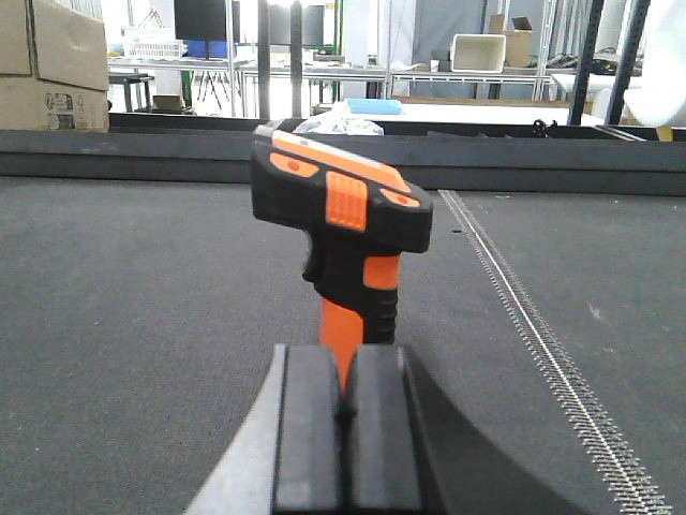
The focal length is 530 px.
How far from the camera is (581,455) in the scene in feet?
1.084

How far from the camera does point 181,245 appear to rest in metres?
0.640

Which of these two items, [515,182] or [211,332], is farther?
[515,182]

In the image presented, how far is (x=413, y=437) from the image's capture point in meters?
0.085

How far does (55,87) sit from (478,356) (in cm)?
88.1

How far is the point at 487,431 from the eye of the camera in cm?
34.9

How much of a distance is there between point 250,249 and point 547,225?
0.409 metres

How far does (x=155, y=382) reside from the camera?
1.276 feet

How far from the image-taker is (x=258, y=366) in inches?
16.14

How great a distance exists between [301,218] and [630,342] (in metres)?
0.341

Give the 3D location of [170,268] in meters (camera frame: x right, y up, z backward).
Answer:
(-0.185, -0.029, -0.577)

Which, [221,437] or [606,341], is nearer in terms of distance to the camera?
[221,437]

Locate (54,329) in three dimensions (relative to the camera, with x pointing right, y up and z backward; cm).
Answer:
(-24.3, -7.4, -45.4)

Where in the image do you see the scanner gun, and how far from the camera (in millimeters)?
(345,241), 282 millimeters

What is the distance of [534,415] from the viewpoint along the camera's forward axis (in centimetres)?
36.5

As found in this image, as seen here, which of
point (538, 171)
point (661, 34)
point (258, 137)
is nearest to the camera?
point (258, 137)

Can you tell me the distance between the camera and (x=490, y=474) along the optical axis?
0.248 feet

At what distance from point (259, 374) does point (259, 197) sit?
0.612ft
